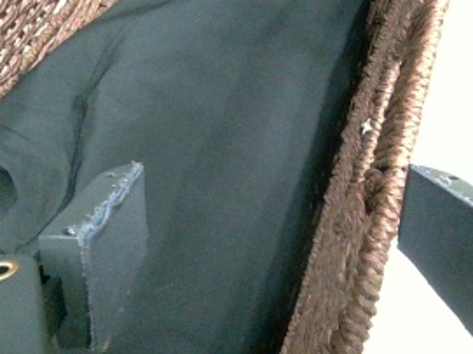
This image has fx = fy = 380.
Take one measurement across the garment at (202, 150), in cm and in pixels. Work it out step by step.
Real size ~ 21.8 cm
Endpoints: (5, 97), (324, 184)
Apparent size = sqrt((324 - 5)**2 + (184 - 97)**2) = 331 px
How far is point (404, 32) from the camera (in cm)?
18.0
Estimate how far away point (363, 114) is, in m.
0.214
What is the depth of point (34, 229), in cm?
21.6
